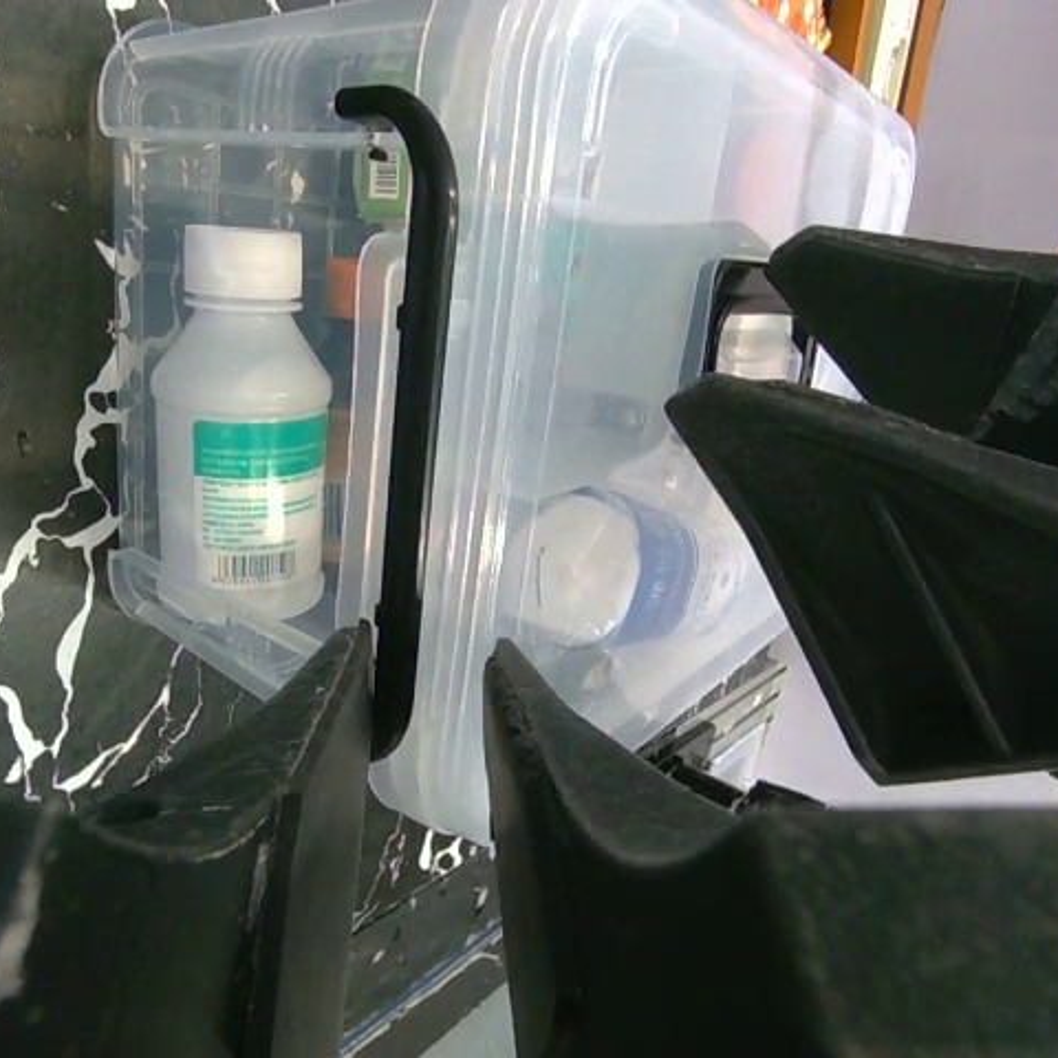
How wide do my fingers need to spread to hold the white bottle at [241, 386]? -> around 4.2 cm
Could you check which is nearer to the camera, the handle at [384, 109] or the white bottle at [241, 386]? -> the handle
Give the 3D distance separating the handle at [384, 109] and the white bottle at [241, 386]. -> around 9.9 cm
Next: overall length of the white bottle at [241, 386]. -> around 8.9 cm
